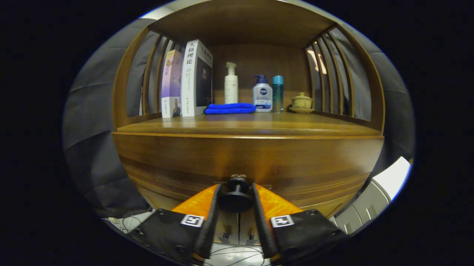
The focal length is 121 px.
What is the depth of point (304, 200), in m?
0.148
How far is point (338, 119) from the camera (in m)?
0.252
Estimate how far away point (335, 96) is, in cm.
25.6
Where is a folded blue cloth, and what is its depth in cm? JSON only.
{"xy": [229, 106], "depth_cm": 31.3}
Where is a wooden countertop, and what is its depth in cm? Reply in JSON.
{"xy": [244, 125], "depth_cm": 15.3}
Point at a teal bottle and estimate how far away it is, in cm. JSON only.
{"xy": [277, 92], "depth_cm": 34.9}
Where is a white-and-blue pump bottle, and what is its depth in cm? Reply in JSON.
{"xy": [262, 94], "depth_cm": 33.9}
